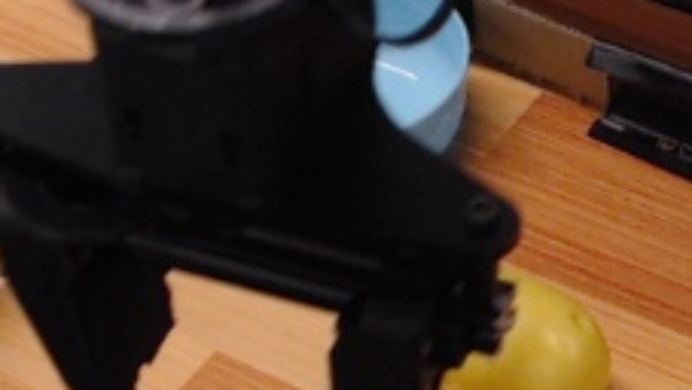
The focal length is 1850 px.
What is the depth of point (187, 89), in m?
0.282
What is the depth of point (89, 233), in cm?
32.5
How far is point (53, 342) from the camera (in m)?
0.337
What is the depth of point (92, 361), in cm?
33.9
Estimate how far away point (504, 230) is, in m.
0.296
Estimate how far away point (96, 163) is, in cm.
30.3
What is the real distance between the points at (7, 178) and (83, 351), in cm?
3.6
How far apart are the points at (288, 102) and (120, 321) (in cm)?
7.8
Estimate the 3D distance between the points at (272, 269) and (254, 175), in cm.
3.0
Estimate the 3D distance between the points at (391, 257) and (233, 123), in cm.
3.7
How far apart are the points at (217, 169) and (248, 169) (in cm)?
0.6
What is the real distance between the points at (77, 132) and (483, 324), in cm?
7.4
